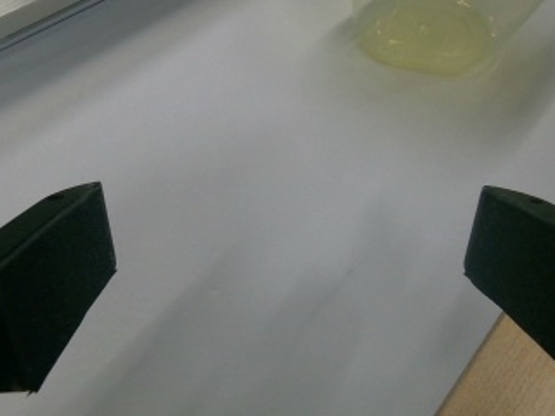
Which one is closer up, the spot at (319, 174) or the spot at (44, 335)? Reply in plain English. Going with the spot at (44, 335).
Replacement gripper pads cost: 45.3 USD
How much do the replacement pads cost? The replacement gripper pads cost 45.3 USD.
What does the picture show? Two dark gripper fingers are over a white surface, with a clear, yellowish translucent object at the top right and a bit of light wood at the bottom right.
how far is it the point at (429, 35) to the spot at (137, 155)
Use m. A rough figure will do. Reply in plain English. ~0.16m
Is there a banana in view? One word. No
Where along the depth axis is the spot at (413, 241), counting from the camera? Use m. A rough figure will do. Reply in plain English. It's roughly 0.14m from the lens.
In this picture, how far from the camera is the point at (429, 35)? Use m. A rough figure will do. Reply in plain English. 0.20m or so.
